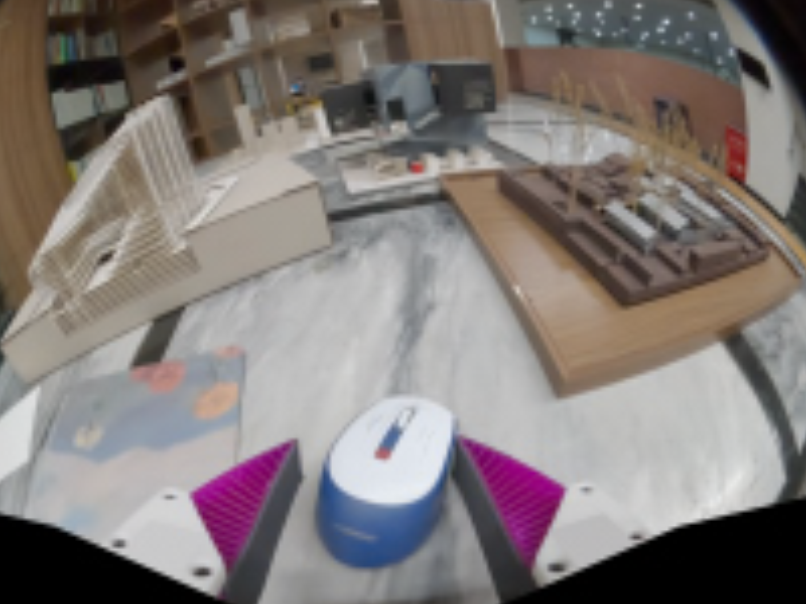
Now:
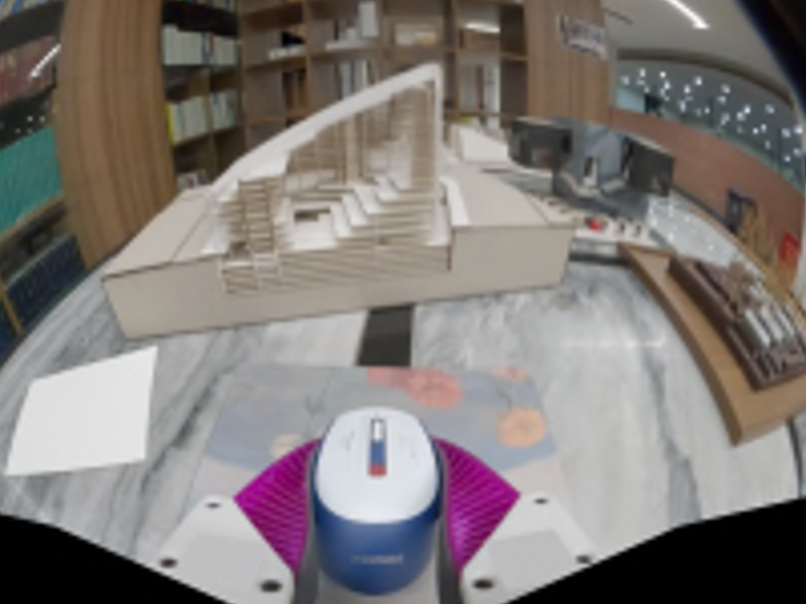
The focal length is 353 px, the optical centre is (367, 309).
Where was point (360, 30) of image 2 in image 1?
[235, 39]
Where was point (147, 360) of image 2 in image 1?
[33, 397]
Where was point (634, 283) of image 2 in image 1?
[442, 216]
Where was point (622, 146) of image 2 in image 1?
[428, 76]
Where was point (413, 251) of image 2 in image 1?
[162, 263]
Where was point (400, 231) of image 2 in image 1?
[146, 251]
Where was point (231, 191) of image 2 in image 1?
[40, 263]
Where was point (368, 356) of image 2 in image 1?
[138, 359]
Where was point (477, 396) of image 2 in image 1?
[193, 377]
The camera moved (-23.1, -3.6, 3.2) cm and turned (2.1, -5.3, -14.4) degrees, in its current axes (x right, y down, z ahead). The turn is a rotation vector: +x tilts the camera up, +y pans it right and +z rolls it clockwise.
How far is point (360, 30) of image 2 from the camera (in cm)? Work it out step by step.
Same point in image 1: (235, 39)
Lens distortion: too large to triangulate
Estimated depth ≈ 196.5 cm
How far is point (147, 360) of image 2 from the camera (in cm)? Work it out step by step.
Same point in image 1: (33, 397)
Lens distortion: too large to triangulate
Estimated depth ≈ 31.6 cm
